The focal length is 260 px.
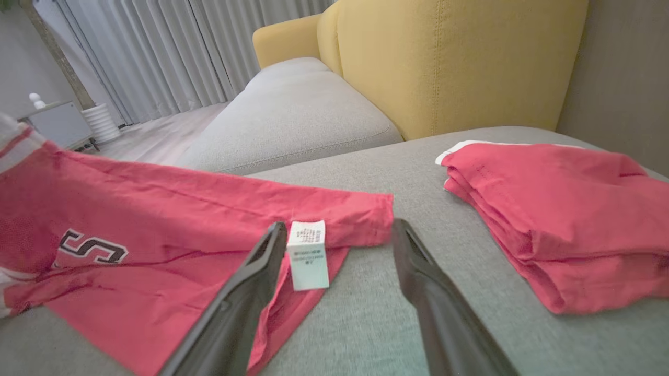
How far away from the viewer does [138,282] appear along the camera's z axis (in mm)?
202

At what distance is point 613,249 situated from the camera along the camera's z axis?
142mm

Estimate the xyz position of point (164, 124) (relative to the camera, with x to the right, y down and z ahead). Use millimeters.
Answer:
(-1915, -946, 2848)

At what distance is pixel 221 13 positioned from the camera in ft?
9.262

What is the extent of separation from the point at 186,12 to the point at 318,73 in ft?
8.599

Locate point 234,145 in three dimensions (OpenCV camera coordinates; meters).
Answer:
(-0.225, -0.141, 0.577)

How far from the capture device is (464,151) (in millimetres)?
234

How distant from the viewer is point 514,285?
0.531 ft

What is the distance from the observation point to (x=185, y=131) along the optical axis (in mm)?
2328

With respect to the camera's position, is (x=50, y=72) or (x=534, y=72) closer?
(x=534, y=72)

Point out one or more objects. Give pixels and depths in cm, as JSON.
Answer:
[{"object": "white label", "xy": [308, 253], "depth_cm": 17.3}]

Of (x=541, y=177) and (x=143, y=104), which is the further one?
(x=143, y=104)

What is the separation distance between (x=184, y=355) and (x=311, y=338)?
111 millimetres

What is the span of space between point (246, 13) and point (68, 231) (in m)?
3.554

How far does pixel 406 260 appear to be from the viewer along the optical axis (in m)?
0.083

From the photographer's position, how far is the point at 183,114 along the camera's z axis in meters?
3.161

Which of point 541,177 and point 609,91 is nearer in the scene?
point 541,177

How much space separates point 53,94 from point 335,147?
3319 millimetres
